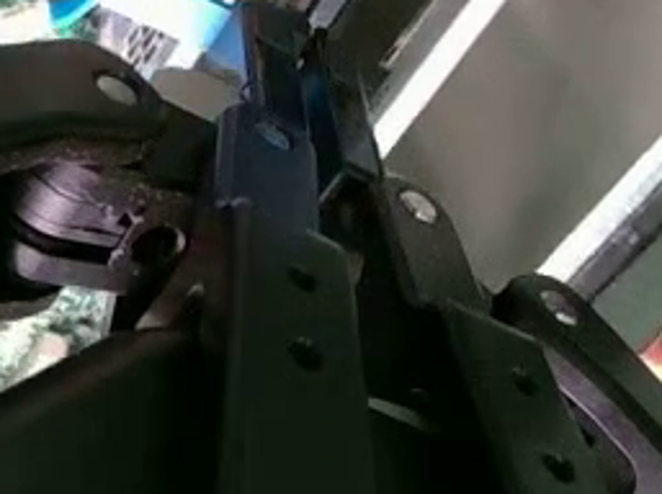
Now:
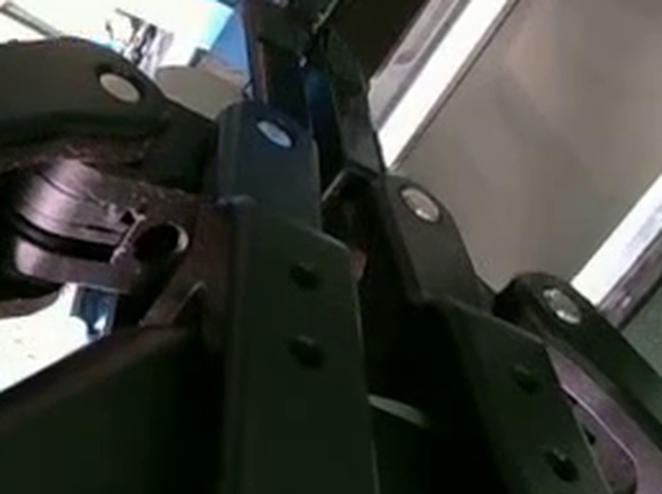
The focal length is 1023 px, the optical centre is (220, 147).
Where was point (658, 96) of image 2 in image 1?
[652, 21]
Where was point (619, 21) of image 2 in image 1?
out of view
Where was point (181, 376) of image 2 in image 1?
on the gripper
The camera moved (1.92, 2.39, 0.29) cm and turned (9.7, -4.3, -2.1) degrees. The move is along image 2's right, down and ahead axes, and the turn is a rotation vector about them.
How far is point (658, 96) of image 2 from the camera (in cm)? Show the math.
Same point in image 1: (652, 21)
Lens distortion: small
Corrected for the turn = (652, 21) rotated by (-9.7, 4.3, 2.1) degrees = (744, 211)
Parallax in y = 211 − 96 = 115 px
Pixels from centre = 211 − 147 = 64 px
Depth = (focal length × move down − pixels from centre × move ahead) ÷ parallax = (1023 × 2.39 − 64 × 0.29) ÷ 115 = (2444.97 − 18.56) ÷ 115 = 2426.41 ÷ 115 = 21.1 cm
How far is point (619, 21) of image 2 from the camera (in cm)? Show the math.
Same point in image 1: out of view, so can't triangulate
Depth by eye ≈ 24.4 cm
